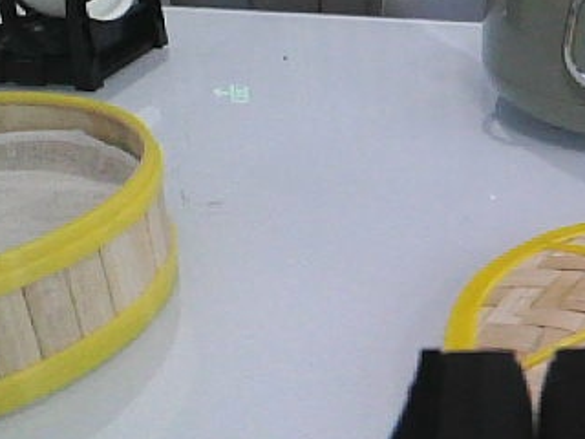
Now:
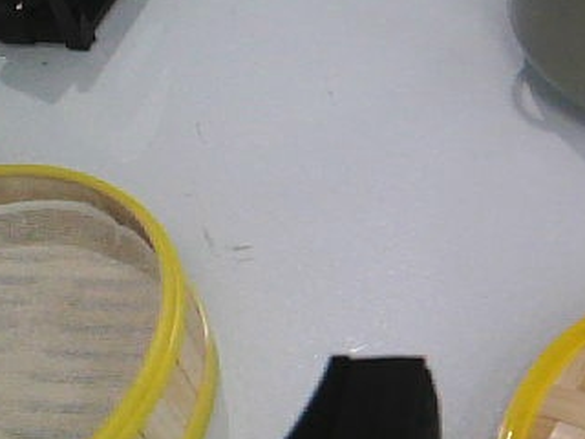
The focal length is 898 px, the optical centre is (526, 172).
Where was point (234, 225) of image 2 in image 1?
[211, 192]
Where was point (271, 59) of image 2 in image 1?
[262, 102]
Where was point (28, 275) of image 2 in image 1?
[8, 187]
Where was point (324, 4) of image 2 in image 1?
[316, 75]
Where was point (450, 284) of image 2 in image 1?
[415, 231]
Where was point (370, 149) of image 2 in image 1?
[347, 152]
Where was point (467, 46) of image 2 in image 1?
[443, 99]
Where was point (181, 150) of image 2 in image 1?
[169, 149]
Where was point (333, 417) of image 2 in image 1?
on the gripper
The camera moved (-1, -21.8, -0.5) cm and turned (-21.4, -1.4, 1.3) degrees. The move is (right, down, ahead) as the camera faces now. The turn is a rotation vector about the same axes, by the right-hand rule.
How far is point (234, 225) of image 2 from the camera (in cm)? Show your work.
Same point in image 1: (211, 192)
Lens distortion: small
With the camera's turn undone = (211, 192) rotated by (21.4, 1.4, -1.3) degrees = (213, -148)
Shift in y = -148 - 225 = -373 px
Pixels from centre = -148 - 172 = -320 px
Depth = (focal length * move down - pixels from centre * move ahead) / shift = (898 * (-21.8) - (-320) * (-0.5)) / (-373) = (-19576.4 - 160) / (-373) = -19736.4 / (-373) = 52.9 cm
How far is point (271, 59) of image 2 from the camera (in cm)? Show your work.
Same point in image 1: (262, 102)
Lens distortion: small
With the camera's turn undone = (262, 102) rotated by (21.4, 1.4, -1.3) degrees = (254, -254)
Shift in y = -254 - 59 = -313 px
Pixels from centre = -254 - 172 = -426 px
Depth = (focal length * move down - pixels from centre * move ahead) / shift = (898 * (-21.8) - (-426) * (-0.5)) / (-313) = (-19576.4 - 213) / (-313) = -19789.4 / (-313) = 63.2 cm
